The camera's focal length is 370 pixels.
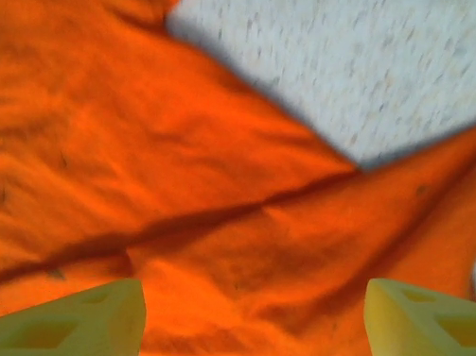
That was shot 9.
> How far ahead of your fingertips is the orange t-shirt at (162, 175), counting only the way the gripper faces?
159 mm
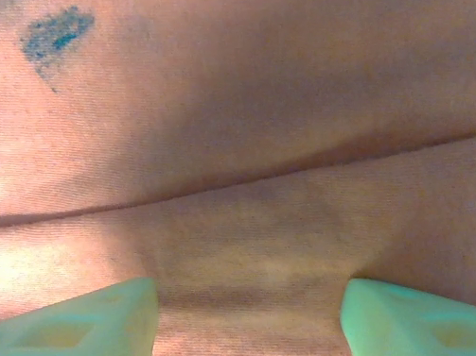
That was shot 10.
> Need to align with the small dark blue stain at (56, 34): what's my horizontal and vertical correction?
left 48 mm; up 60 mm
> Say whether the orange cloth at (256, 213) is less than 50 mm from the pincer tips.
yep
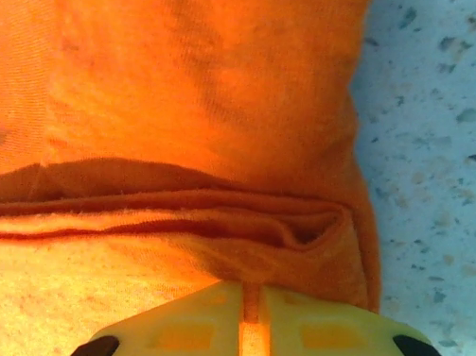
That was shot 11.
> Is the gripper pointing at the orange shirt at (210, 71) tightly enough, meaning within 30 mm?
nope
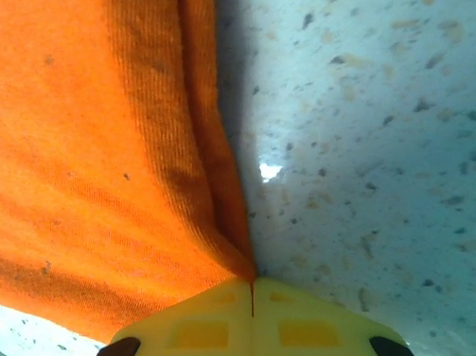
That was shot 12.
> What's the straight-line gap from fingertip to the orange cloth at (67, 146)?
63 mm
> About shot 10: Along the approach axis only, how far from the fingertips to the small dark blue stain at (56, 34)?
25 mm
